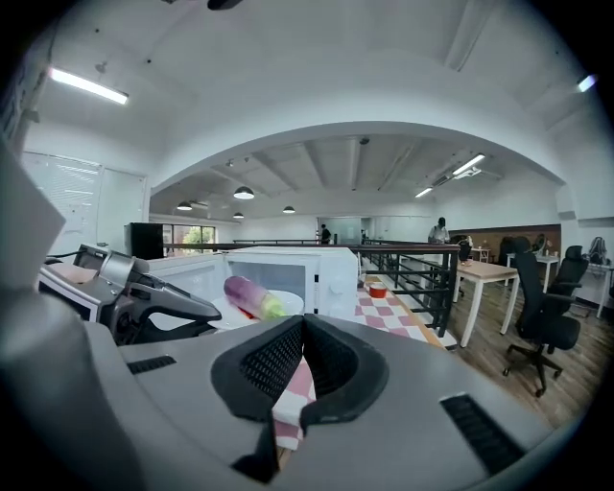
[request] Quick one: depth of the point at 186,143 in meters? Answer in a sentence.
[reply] In this image, the depth of the point at 186,143 is roughly 1.82 m.
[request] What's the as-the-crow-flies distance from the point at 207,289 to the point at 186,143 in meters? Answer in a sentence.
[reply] Measured point to point, the point at 207,289 and the point at 186,143 are 2.93 m apart.
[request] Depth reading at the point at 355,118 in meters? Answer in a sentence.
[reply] The distance between the lens and the point at 355,118 is 1.11 m.
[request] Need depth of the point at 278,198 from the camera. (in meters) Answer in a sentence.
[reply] From the lens, the point at 278,198 is about 6.47 m away.
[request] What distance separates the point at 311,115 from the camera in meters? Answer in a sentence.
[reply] The range from the camera to the point at 311,115 is 1.22 m.
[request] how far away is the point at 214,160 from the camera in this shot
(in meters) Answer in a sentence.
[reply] The camera sees the point at 214,160 at a depth of 1.72 m.
